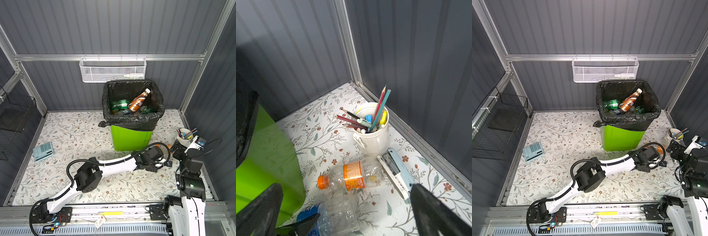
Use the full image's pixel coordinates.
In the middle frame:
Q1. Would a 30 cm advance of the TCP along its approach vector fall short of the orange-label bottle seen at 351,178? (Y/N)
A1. N

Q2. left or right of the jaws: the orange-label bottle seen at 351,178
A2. Right

